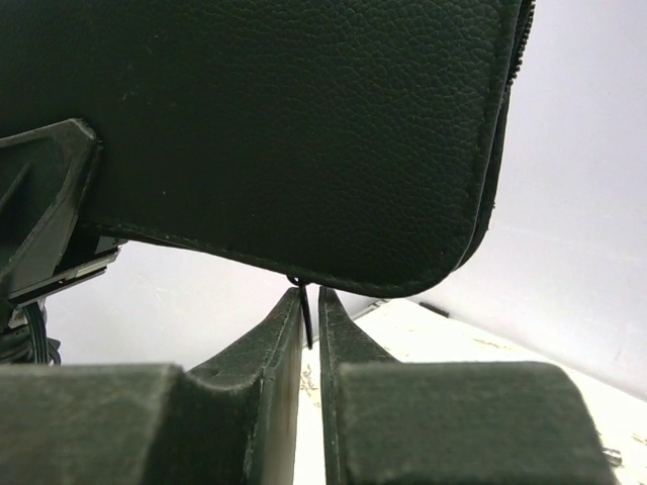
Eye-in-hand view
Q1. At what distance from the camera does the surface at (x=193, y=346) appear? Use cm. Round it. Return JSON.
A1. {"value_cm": 72}

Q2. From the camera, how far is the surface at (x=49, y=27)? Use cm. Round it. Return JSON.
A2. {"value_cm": 14}

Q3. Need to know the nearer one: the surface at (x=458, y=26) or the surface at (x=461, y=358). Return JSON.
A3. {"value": "surface at (x=458, y=26)"}

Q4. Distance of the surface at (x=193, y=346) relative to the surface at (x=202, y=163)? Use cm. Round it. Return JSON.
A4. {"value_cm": 65}

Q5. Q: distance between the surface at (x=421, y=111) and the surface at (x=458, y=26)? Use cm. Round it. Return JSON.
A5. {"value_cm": 2}

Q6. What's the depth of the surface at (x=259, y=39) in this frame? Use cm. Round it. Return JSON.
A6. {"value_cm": 11}

